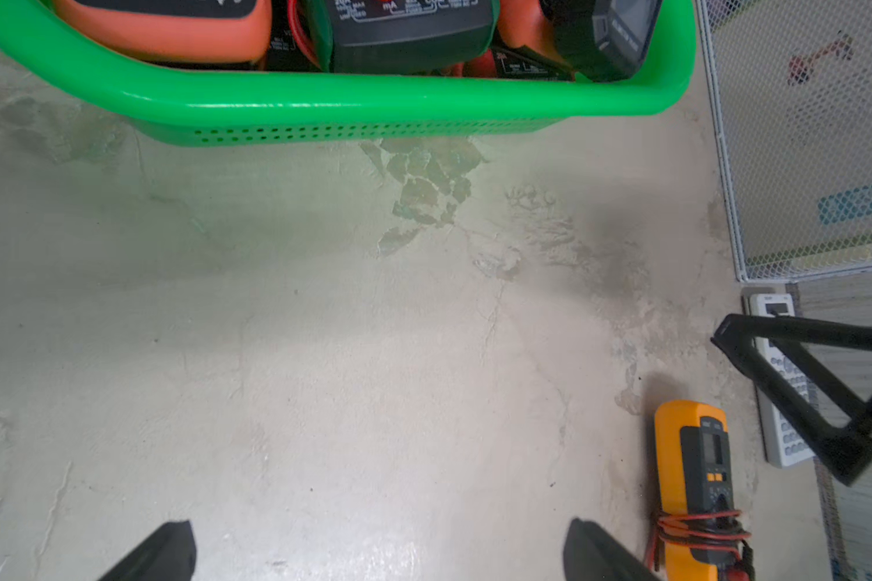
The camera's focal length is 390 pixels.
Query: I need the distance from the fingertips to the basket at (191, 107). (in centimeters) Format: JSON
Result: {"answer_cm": 13.1}
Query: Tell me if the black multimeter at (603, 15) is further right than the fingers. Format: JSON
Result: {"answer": true}
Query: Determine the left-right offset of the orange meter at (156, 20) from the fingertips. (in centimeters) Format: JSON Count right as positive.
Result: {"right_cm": -8.0}
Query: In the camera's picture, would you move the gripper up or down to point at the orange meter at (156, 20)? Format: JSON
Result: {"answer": "up"}
